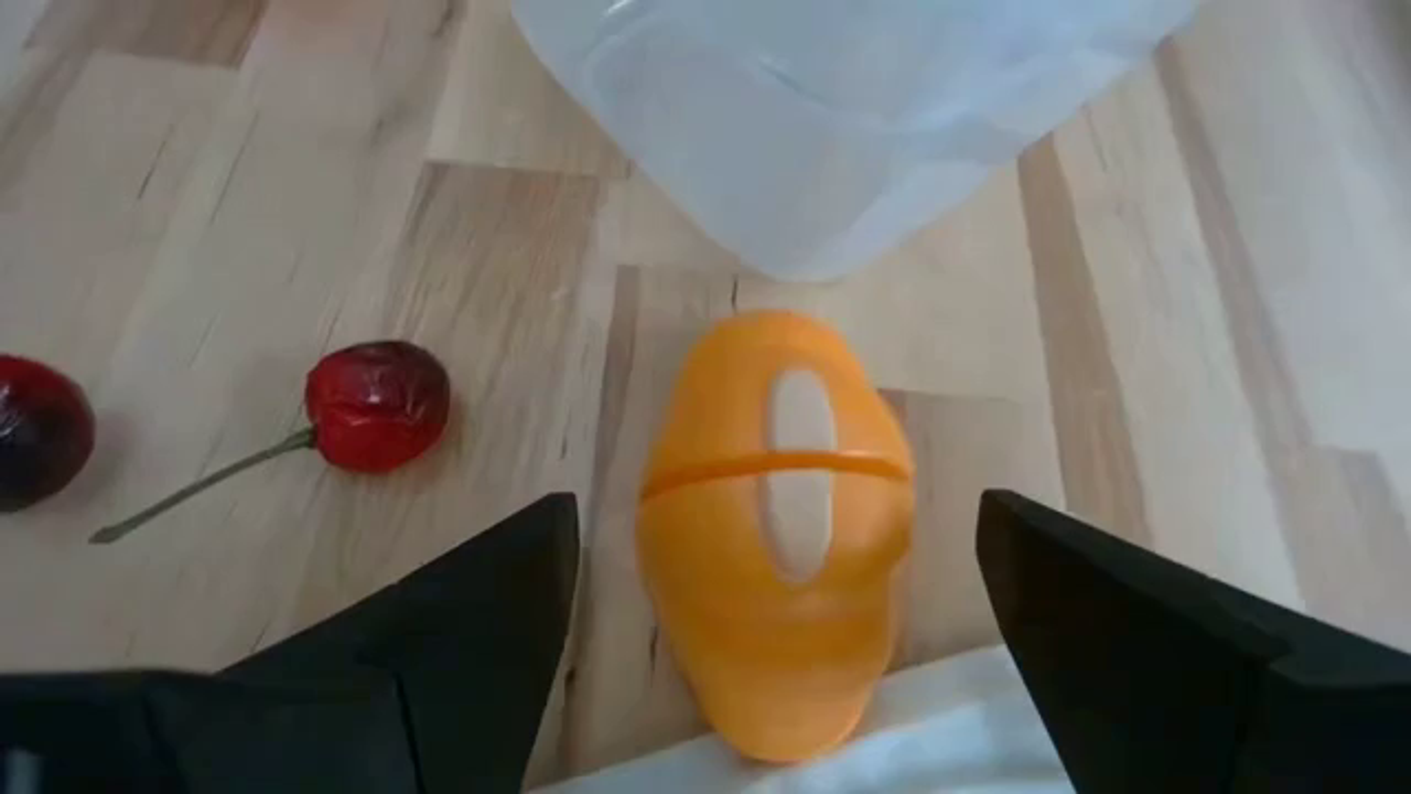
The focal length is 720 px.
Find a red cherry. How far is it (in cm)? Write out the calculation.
Pixel: (47, 415)
Edges: (47, 367), (47, 495)
Size in the image = 495 - 367 = 128 px
True size ≈ 2.0 cm
Depth = focal length * true size / size in the image = 720 * 2.0 / 128 = 11.2 cm
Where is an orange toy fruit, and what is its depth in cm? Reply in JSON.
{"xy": [777, 488], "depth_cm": 9.7}
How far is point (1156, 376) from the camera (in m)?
0.151
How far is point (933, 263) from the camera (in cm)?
15.6
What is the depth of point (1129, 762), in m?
0.073
